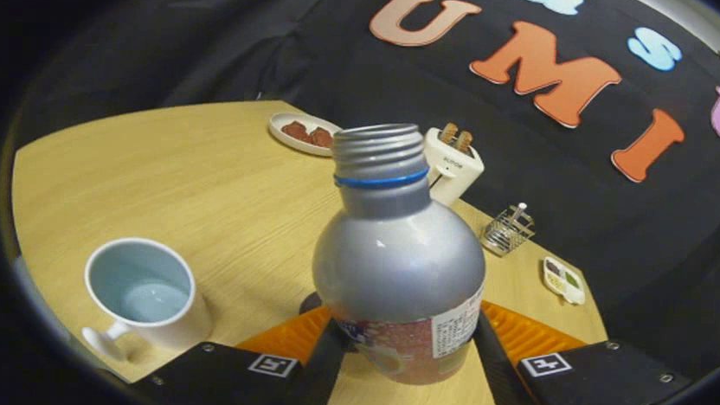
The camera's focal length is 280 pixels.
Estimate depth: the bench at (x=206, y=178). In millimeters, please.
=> Roughly 357 mm from the viewpoint.
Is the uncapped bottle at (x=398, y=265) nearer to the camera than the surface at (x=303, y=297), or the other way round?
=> The uncapped bottle at (x=398, y=265), it seems.
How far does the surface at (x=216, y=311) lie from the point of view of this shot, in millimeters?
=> Approximately 207 mm.
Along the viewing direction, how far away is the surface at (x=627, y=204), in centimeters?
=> Maybe 55.7 cm.
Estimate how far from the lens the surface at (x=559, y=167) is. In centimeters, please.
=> It's 63.7 cm away.
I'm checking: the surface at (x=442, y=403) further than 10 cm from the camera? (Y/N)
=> Y.
